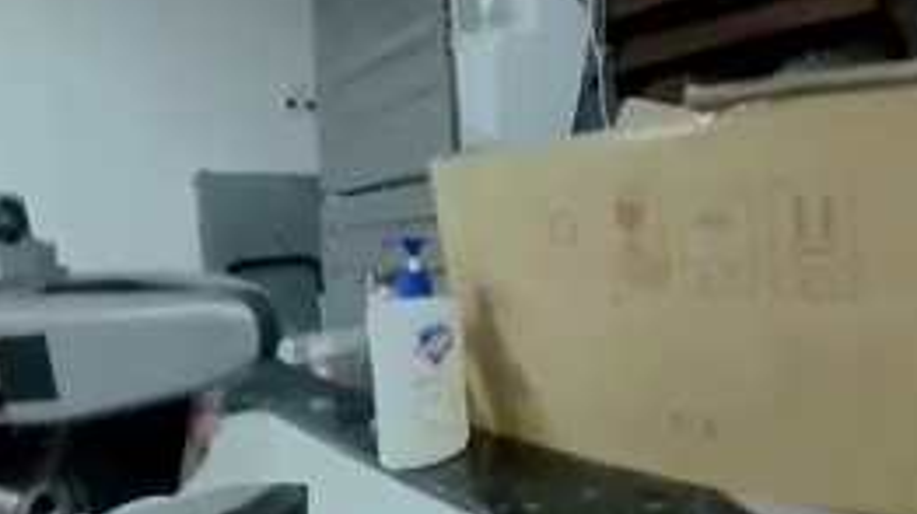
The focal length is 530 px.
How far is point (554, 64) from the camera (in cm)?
104.2
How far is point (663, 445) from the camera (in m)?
0.38
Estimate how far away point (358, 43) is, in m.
1.09
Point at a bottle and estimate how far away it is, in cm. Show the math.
Location: (411, 326)
Edges: (372, 357), (460, 350)
Apparent size = √((460 − 372)² + (357 − 350)²) = 88 px
Physical size ≈ 7.7 cm
Depth = focal length × physical size ÷ apparent size = 530 × 7.7 ÷ 88 = 46.4 cm
